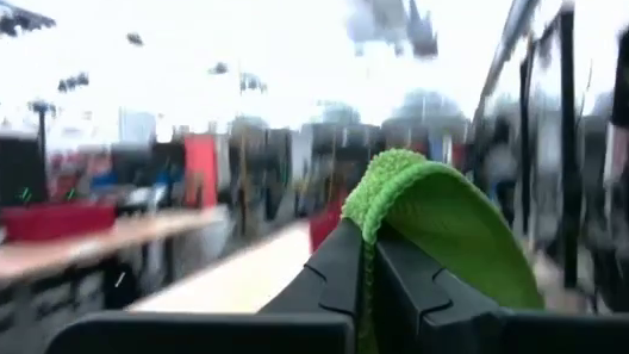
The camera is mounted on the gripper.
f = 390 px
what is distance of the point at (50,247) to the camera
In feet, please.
8.0 feet.
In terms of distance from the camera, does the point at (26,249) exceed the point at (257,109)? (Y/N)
N.
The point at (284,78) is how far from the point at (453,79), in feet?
7.3 feet.
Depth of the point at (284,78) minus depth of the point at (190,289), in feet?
11.9 feet.
